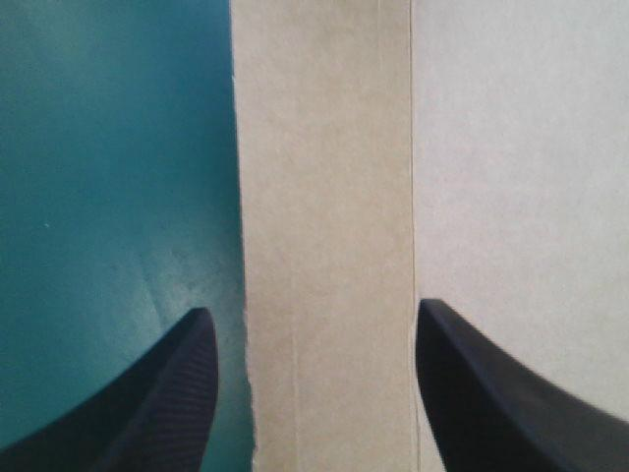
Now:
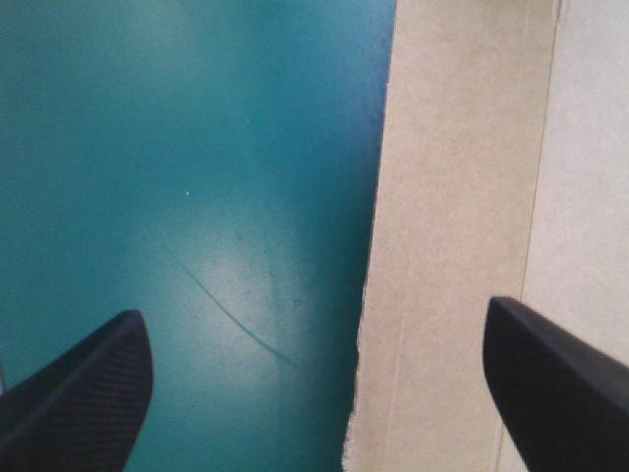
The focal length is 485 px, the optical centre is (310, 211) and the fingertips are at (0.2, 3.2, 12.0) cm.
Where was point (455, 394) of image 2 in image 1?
[363, 401]
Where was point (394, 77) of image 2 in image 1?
[240, 68]
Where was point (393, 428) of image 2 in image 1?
[303, 453]
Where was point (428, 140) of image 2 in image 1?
[291, 136]
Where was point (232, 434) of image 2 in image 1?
out of view
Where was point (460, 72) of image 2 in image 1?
[315, 57]
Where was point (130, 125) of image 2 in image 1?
out of view
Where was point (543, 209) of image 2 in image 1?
[422, 195]
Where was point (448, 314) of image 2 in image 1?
[342, 320]
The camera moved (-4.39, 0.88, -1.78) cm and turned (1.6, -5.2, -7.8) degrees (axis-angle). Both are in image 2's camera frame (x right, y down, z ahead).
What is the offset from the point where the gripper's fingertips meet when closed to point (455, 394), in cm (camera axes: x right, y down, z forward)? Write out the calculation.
In image 1: (363, 401)
Lens distortion: small
Without the rotation = (363, 401) rotated by (-1.6, 5.2, 7.8) degrees = (381, 428)
Shift in x = 381 - 455 = -74 px
Pixels from centre = 381 - 310 = 71 px
Depth = (focal length * move right - pixels from centre * move ahead) / shift = (485 * (-4.39) - 71 * (-1.78)) / (-74) = (-2129.15 - (-126.38)) / (-74) = -2002.77 / (-74) = 27.1 cm
Right of the camera = (x - centre x) * depth / focal length = (455 - 310) * 27.1 / 485 = 8.1 cm
Down from the camera = (y - centre y) * depth / focal length = (394 - 211) * 27.1 / 485 = 10.2 cm
Offset = (right, down, depth) - fingertips = (8.1, 10.2, 27.1) - (0.2, 3.2, 12.0) = (7.9, 7.0, 15.1) cm
Between the fingers? no
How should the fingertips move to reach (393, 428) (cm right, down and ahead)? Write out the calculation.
In image 1: (303, 453)
Lens distortion: small
Without the rotation = (303, 453) rotated by (-1.6, 5.2, 7.8) degrees = (313, 470)
Shift in x = 313 - 393 = -80 px
Pixels from centre = 313 - 310 = 3 px
Depth = (focal length * move right - pixels from centre * move ahead) / shift = (485 * (-4.39) - 3 * (-1.78)) / (-80) = (-2129.15 - (-5.34)) / (-80) = -2123.81 / (-80) = 26.5 cm
Right of the camera: about 4.5 cm
Down from the camera: about 11.7 cm
Offset = (right, down, depth) - fingertips = (4.5, 11.7, 26.5) - (0.2, 3.2, 12.0) = (4.3, 8.5, 14.5) cm
Between the fingers? no
